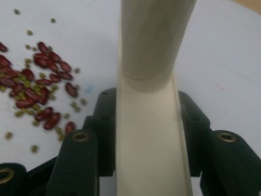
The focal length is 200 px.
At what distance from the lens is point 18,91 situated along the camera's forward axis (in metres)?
0.169

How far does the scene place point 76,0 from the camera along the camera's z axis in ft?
0.823

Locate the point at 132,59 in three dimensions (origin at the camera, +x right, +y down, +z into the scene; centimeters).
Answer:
(0.1, -1.7, 8.8)

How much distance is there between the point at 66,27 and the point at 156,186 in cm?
20.3

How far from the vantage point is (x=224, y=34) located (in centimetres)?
27.1

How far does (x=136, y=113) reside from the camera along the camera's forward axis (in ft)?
0.287

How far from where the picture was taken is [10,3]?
226mm

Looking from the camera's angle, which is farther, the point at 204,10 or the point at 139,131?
the point at 204,10

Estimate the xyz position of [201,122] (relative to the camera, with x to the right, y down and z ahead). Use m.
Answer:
(0.028, 0.010, 0.081)

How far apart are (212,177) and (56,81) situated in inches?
6.05

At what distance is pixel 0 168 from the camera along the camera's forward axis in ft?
0.196

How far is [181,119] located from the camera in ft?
0.284

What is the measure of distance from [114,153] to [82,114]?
0.322 feet

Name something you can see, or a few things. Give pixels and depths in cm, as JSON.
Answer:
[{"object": "brush", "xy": [151, 81], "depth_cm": 9.6}, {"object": "beans", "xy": [28, 85], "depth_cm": 17.3}]

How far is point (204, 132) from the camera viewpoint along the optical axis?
78mm

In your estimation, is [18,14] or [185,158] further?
[18,14]

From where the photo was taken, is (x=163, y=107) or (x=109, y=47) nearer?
(x=163, y=107)
